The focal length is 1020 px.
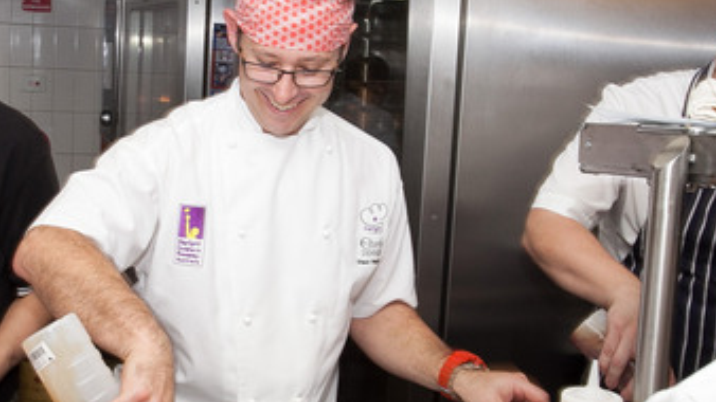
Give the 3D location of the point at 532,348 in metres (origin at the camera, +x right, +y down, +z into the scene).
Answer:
(0.47, 0.40, 2.81)

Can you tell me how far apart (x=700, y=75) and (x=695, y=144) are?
1649mm

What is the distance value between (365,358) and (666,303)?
1.75 m

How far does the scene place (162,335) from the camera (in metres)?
1.49

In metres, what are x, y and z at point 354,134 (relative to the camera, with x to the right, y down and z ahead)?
(-0.01, -0.14, 2.20)

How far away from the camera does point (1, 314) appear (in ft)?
7.48

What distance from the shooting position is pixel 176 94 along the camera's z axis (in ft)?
13.2

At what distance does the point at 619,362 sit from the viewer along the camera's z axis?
6.26 ft

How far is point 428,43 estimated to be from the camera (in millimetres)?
2570

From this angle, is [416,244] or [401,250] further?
[416,244]

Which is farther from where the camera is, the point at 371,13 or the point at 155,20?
the point at 155,20

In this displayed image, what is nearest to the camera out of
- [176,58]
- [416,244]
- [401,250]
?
[401,250]

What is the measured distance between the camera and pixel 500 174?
268 cm

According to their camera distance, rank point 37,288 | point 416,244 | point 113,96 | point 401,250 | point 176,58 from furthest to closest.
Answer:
1. point 113,96
2. point 176,58
3. point 416,244
4. point 401,250
5. point 37,288

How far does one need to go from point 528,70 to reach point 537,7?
16 centimetres

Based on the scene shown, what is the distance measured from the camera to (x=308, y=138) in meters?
2.10

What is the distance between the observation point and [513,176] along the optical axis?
106 inches

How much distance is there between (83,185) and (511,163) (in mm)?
1218

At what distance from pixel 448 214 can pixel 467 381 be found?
2.75ft

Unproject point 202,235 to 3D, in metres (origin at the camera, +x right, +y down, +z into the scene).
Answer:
(-0.31, 0.07, 1.98)

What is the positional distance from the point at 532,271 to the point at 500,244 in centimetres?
12

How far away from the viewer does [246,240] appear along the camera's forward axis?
6.55 ft

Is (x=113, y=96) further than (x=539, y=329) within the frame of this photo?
Yes
